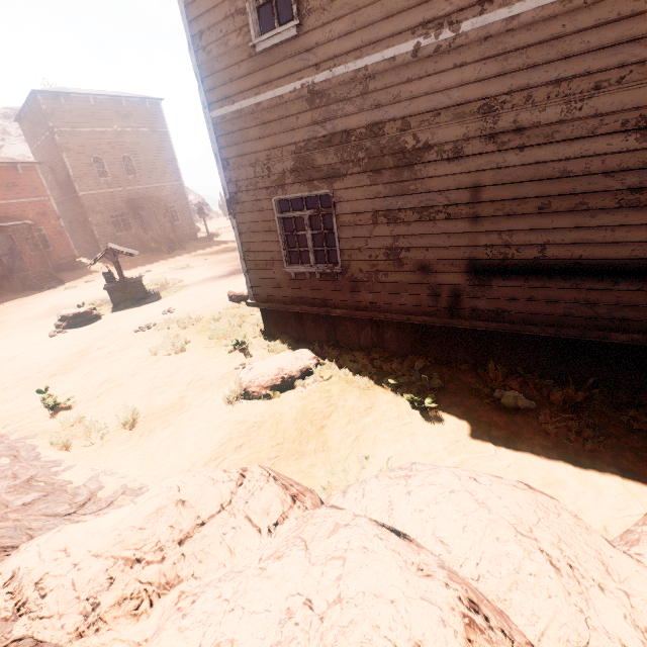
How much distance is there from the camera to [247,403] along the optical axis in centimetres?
593

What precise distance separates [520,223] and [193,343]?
785 centimetres

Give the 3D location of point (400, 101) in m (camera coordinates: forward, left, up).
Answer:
(4.75, -1.13, 3.26)

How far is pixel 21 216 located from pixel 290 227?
2310 cm

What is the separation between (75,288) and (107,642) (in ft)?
66.1

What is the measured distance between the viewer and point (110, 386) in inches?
285

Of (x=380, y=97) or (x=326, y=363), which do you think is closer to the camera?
(x=380, y=97)

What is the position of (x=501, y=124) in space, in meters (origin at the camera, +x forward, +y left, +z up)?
(4.27, -2.35, 2.62)

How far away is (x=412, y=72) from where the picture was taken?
14.8ft

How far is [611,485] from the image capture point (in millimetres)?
3592

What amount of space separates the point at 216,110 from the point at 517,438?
7706 millimetres

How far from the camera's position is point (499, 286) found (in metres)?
5.11

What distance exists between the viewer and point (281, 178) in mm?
6285

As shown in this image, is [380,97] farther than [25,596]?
Yes

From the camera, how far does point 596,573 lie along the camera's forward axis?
7.47 feet

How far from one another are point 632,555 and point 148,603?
353cm

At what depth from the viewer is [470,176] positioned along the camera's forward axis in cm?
469

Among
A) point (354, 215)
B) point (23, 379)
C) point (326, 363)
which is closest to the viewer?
point (354, 215)

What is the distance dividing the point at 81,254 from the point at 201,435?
103ft

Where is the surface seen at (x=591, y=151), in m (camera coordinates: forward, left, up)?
(3.94, -3.27, 2.10)

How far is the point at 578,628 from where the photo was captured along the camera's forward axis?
1964mm

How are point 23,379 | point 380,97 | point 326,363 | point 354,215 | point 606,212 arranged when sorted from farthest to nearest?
point 23,379 → point 326,363 → point 354,215 → point 380,97 → point 606,212
